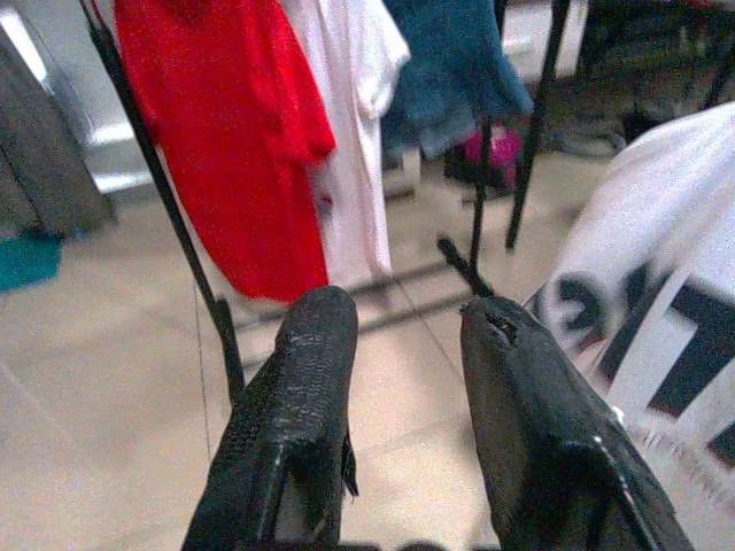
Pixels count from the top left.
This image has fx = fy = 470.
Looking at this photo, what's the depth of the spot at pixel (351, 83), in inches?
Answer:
26.5in
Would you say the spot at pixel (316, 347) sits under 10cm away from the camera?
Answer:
yes
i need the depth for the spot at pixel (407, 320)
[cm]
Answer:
103.9cm
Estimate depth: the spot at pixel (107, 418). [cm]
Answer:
89.9cm
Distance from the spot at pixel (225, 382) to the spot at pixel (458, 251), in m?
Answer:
0.642m
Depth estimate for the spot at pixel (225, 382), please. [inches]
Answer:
37.2in
